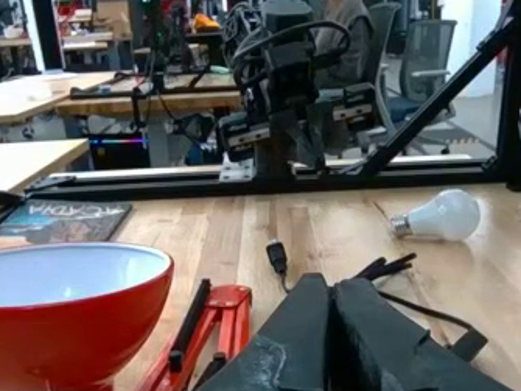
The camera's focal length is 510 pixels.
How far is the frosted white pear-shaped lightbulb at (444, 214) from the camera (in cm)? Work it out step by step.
Actual size ≈ 9.5 cm
Opposite edges: (395, 214), (479, 214)
Apparent size = 479 − 395 = 84 px
Depth = focal length × actual size ÷ apparent size = 510 × 9.5 ÷ 84 = 57.7 cm
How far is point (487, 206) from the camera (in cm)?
67.7
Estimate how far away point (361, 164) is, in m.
0.772
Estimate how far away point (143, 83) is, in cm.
258.5
